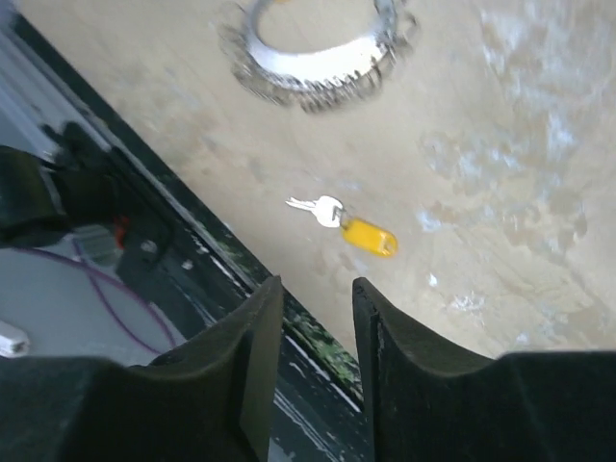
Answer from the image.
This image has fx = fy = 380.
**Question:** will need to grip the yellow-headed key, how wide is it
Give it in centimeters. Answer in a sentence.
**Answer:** The width of the yellow-headed key is 2.2cm.

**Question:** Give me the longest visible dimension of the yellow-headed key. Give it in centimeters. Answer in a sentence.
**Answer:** A ruler laid along the yellow-headed key would read about 5.0cm.

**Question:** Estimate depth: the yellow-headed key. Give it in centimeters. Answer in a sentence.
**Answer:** The yellow-headed key is at a depth of 31.9cm.

